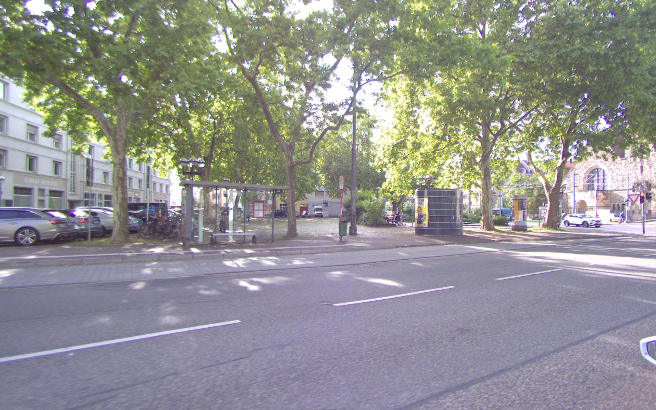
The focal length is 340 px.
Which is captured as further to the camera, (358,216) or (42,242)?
(358,216)

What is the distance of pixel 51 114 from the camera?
2372 cm

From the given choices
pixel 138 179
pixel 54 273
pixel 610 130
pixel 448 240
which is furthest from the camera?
pixel 138 179

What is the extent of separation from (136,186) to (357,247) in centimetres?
5638

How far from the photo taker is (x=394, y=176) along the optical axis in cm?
2739

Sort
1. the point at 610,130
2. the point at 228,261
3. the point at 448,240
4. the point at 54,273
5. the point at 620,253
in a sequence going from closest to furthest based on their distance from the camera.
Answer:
the point at 54,273
the point at 228,261
the point at 620,253
the point at 448,240
the point at 610,130

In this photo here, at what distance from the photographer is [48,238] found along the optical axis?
14115 mm

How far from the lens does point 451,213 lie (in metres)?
20.4

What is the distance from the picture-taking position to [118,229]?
14353mm

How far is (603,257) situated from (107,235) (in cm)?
2057

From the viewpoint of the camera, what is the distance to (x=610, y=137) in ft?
100

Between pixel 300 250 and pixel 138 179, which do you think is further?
pixel 138 179

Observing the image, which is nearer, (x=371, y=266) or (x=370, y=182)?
(x=371, y=266)

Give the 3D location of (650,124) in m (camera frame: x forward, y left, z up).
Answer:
(22.94, -21.78, 5.41)

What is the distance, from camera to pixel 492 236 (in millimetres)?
19636

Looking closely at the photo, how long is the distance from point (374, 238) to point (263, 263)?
26.7 ft

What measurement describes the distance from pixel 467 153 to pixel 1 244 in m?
29.9

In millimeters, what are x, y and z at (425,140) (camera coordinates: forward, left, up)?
(29286, -8284, 5616)

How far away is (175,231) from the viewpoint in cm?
1651

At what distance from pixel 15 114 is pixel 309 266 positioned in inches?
1517

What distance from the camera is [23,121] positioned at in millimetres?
33193

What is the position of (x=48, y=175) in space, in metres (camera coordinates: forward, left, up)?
(36.68, 30.79, 3.34)

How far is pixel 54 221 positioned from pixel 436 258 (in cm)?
1441
